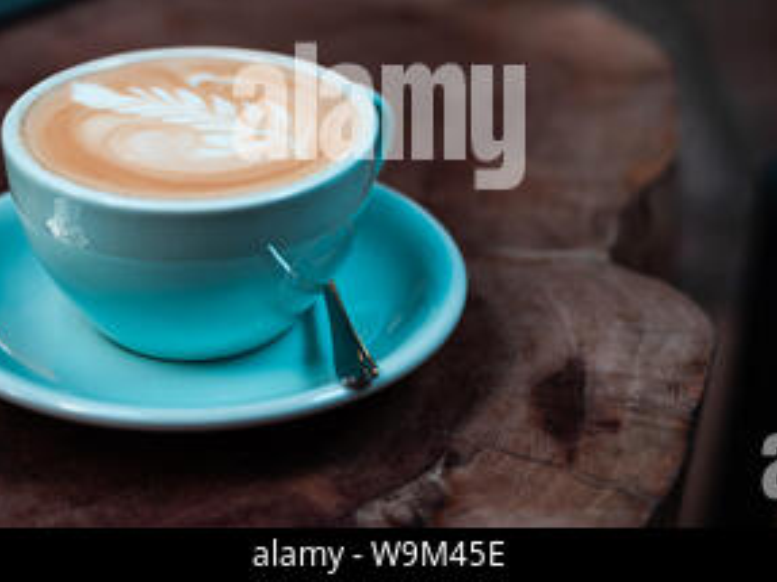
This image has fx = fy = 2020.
To fit around the teal ceramic cup at [193, 239], the fingers should spread 87mm.
From the coffee at [196, 125] to the teal ceramic cup at [193, 239] it is 50mm.
End to end, the coffee at [196, 125] spans about 99mm.
